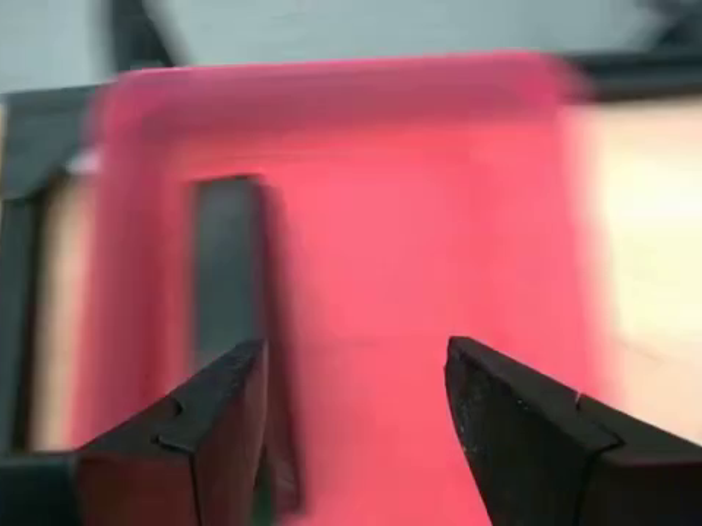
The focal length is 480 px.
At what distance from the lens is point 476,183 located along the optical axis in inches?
9.60

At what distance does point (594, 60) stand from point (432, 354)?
0.541 ft

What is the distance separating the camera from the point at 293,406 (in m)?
0.220

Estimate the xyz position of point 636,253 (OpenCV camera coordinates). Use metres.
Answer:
(0.136, -0.004, 0.238)

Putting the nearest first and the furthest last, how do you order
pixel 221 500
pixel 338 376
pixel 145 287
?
pixel 221 500, pixel 145 287, pixel 338 376

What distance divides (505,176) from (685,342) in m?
0.111

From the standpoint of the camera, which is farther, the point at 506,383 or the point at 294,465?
the point at 294,465

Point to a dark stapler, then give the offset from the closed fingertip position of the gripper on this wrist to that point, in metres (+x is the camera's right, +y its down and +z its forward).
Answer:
(228, 278), offset (-0.048, -0.014, 0.072)

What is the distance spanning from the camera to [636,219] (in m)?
0.241

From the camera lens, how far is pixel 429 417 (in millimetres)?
220

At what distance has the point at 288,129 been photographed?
0.766 feet

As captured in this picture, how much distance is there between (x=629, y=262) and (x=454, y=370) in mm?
176

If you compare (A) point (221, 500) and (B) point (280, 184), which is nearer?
(A) point (221, 500)

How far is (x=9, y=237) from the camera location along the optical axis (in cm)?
21.2

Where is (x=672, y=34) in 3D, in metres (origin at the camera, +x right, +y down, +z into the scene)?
(0.158, -0.113, 0.248)

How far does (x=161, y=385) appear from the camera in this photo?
0.206 meters

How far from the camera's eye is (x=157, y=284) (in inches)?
8.20
